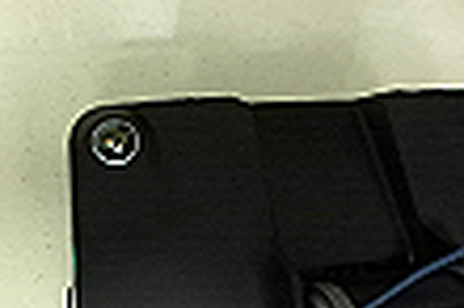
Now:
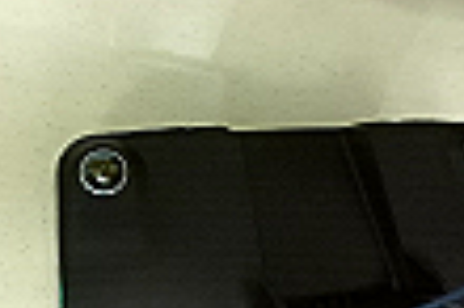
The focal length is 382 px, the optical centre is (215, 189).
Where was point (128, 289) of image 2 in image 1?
[142, 257]
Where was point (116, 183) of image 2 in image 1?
[128, 153]
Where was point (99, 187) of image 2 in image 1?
[111, 158]
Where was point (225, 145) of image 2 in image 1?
[237, 116]
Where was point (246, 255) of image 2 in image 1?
[259, 225]
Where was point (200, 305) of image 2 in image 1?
[213, 274]
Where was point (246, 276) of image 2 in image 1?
[259, 246]
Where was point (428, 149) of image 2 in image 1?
[448, 121]
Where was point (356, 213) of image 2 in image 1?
[372, 185]
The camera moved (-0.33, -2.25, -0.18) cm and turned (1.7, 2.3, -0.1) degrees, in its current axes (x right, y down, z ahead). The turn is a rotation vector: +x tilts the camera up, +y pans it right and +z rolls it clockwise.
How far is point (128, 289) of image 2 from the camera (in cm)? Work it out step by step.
Match in image 1: (142, 257)
Lens distortion: small
Corrected for the turn = (142, 257) rotated by (-1.7, -2.3, 0.1) degrees = (125, 269)
Shift in y = 269 - 289 = -20 px
Pixels from centre = 269 - 189 = 80 px
Depth = (focal length × move down - pixels from centre × move ahead) / shift = (382 × (-2.25) - 80 × (-0.18)) / (-20) = (-859.5 - (-14.4)) / (-20) = -845.1 / (-20) = 42.3 cm
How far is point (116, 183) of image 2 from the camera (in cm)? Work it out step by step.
Match in image 1: (128, 153)
Lens distortion: small
Corrected for the turn = (128, 153) rotated by (-1.7, -2.3, 0.1) degrees = (112, 164)
Shift in y = 164 - 183 = -19 px
Pixels from centre = 164 - 189 = -25 px
Depth = (focal length × move down - pixels from centre × move ahead) / shift = (382 × (-2.25) - (-25) × (-0.18)) / (-19) = (-859.5 - 4.5) / (-19) = -864 / (-19) = 45.5 cm
